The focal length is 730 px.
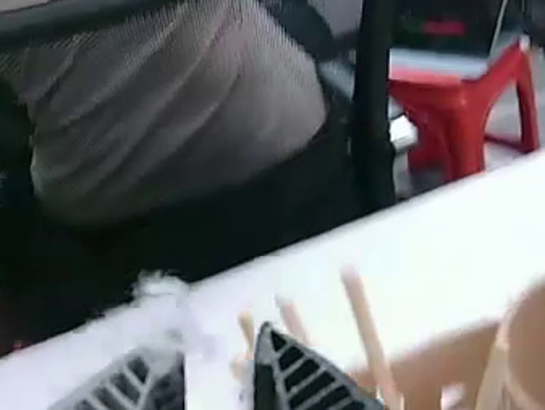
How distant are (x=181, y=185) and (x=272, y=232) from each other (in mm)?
109

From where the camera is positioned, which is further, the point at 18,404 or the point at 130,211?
the point at 130,211

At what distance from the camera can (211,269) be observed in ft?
2.49

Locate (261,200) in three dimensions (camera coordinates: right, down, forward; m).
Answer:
(-0.012, -0.005, 0.754)

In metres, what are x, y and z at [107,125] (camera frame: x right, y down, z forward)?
(-0.153, -0.074, 0.671)

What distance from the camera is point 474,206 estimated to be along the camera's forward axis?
505 mm

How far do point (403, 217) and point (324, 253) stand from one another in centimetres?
6.1

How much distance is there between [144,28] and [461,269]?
1.082ft

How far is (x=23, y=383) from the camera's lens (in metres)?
0.49

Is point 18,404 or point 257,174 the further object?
point 257,174

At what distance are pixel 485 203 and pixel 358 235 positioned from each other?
0.09 meters

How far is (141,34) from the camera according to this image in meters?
0.62

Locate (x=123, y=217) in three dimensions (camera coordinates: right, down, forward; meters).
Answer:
(-0.153, 0.013, 0.742)

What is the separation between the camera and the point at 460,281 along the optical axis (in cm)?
45.6

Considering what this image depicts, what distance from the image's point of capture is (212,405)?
1.425ft

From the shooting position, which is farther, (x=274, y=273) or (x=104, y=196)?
(x=104, y=196)

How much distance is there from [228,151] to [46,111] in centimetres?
17.8

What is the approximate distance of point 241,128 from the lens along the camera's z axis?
0.71 metres

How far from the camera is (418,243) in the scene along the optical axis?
1.614 ft

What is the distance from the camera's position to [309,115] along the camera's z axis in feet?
2.45

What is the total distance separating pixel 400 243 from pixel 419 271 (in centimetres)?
3.0
